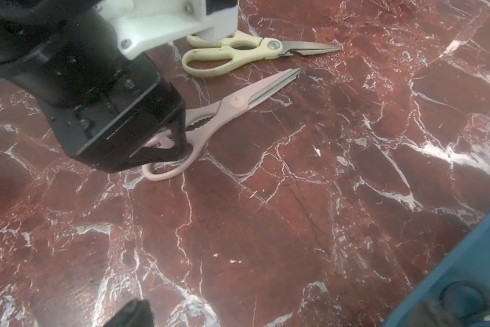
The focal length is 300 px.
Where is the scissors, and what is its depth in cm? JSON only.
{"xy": [240, 48], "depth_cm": 37.5}
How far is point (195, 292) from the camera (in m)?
0.242
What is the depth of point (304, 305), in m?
0.240
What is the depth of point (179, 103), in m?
0.195
